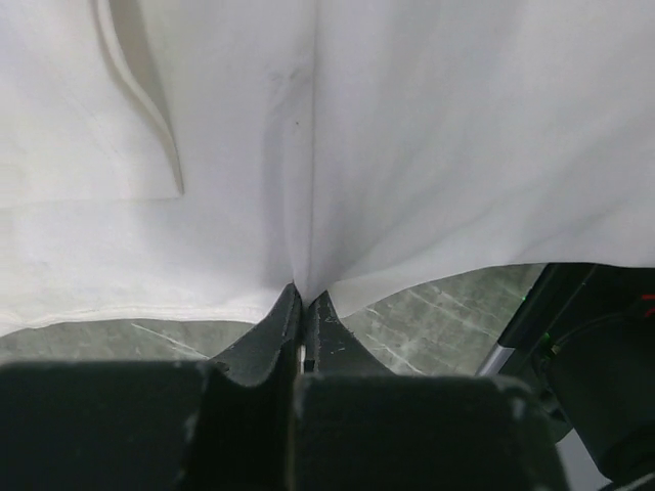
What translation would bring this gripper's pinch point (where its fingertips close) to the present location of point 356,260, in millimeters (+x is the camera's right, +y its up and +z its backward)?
(20, 12, -32)

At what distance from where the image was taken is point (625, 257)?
0.18m

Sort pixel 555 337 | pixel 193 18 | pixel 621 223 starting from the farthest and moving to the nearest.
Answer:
1. pixel 555 337
2. pixel 621 223
3. pixel 193 18

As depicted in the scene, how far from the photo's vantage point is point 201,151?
0.16 meters

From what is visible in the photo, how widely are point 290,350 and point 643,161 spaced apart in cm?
16.8

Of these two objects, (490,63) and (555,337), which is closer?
(490,63)

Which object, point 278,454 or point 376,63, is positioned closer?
point 278,454

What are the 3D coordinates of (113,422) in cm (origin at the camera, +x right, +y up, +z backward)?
(-1.6, -1.4, -3.1)

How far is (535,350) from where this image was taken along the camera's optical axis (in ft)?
0.73

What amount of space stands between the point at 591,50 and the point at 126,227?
0.642 feet

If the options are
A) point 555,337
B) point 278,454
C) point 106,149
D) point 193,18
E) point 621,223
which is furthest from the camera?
point 555,337

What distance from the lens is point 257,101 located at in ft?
0.48

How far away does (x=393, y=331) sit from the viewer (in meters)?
0.22

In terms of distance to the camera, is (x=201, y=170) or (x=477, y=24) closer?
(x=477, y=24)

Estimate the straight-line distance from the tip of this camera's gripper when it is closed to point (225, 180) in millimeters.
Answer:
60

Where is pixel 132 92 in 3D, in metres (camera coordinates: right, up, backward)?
(-0.069, 0.055, -0.141)

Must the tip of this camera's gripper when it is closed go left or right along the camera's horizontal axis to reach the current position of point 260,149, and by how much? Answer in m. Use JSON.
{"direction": "left", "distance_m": 0.020}

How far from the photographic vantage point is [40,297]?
0.19m

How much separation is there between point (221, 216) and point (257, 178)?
0.083ft

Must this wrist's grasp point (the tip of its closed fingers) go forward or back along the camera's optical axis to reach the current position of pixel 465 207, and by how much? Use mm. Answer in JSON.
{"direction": "forward", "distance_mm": 24}

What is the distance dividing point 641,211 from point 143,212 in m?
0.22

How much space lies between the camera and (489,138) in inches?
6.20

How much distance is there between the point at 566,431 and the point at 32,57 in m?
0.35

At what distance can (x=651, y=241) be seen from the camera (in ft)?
0.59

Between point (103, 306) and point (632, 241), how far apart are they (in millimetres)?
254

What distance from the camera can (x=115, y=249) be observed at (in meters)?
0.18

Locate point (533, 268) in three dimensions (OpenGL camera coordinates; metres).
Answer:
(0.105, -0.010, -0.200)
